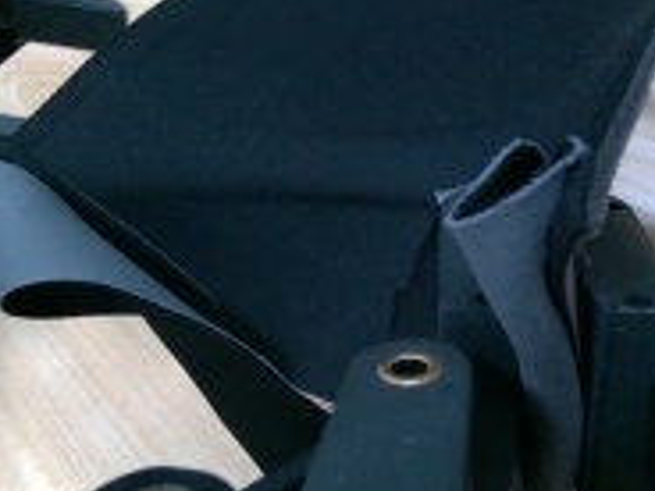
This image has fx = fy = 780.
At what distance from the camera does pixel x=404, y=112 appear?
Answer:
17.9 cm
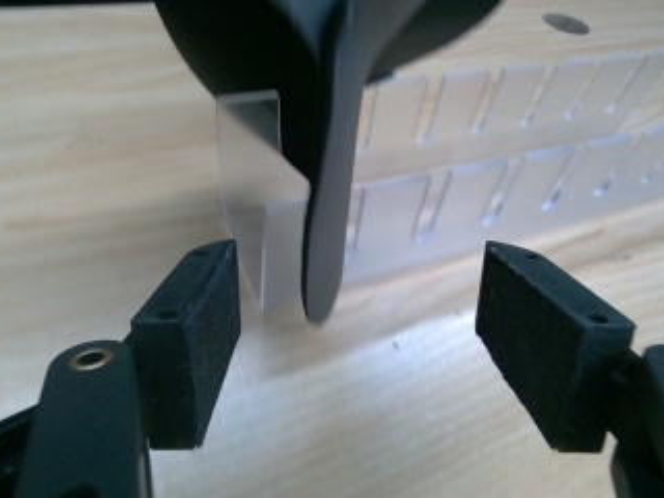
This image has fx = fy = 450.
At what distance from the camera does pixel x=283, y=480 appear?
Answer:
19.4 cm
